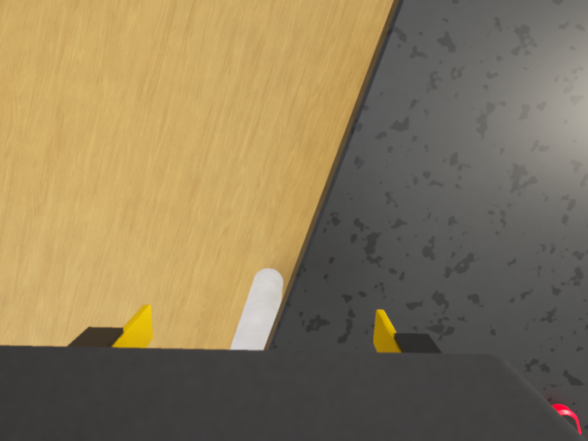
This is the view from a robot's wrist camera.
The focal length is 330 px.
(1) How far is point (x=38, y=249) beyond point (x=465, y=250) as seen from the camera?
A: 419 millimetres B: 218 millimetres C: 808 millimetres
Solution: C
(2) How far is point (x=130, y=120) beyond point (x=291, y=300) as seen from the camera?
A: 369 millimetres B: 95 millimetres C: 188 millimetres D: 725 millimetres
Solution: D
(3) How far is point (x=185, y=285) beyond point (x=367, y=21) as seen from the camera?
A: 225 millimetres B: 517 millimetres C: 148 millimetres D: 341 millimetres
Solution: C
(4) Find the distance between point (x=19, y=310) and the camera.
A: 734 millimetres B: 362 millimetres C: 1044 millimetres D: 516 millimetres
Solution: C
